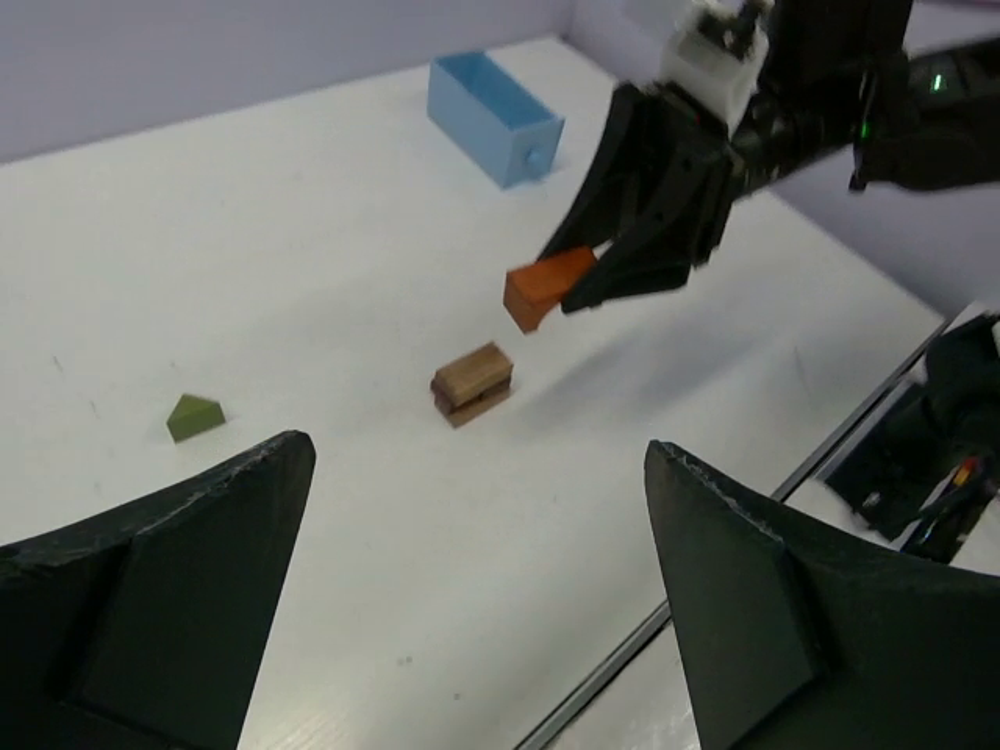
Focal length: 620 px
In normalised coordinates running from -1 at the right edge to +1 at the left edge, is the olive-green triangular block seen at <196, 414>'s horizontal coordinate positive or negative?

positive

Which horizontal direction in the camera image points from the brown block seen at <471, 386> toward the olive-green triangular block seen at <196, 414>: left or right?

left

